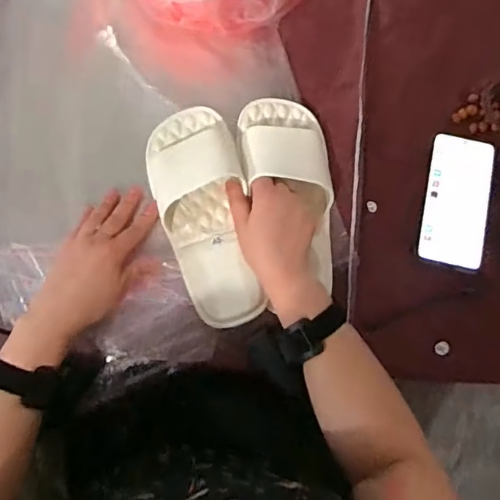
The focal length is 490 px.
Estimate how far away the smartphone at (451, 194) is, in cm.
57.4
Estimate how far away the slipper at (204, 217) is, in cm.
53.5
